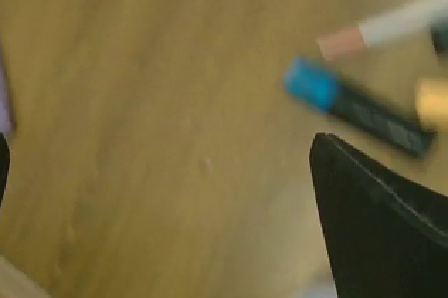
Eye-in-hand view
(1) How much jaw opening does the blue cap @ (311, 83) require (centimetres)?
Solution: 2.7 cm
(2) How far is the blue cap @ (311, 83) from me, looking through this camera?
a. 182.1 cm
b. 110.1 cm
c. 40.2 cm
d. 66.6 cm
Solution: c
